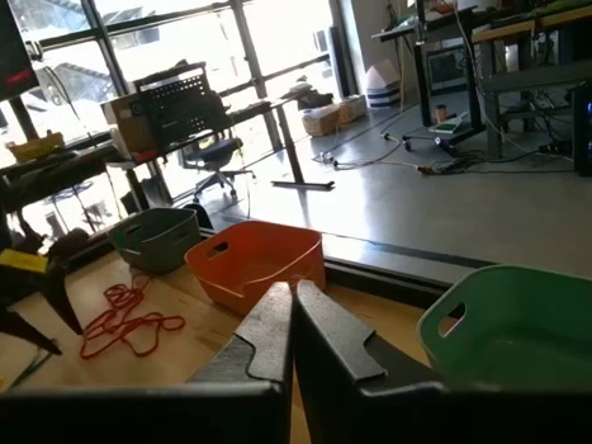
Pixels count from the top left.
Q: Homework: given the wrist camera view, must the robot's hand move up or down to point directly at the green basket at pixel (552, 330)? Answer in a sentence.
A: To face the green basket at pixel (552, 330) head-on, the arm should shift in its camera frame down.
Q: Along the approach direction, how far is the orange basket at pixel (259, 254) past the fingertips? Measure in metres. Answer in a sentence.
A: The axial distance from the jaws to the orange basket at pixel (259, 254) is 0.376 m.
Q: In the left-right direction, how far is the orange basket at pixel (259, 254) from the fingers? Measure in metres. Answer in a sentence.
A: The lateral offset of the orange basket at pixel (259, 254) from the gripper fingertips is 0.010 m to the left.
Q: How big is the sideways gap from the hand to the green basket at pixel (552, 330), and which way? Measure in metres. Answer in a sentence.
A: The horizontal offset in the image from the tool tip to the green basket at pixel (552, 330) is 0.187 m to the right.
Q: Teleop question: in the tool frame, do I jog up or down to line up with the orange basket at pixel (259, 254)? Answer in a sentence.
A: To aim directly at the orange basket at pixel (259, 254), the end effector must shift, in its own frame, down.
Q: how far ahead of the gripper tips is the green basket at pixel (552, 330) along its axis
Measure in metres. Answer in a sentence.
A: The forward distance from the fingertips along the gripper's axis to the green basket at pixel (552, 330) is 0.136 m.
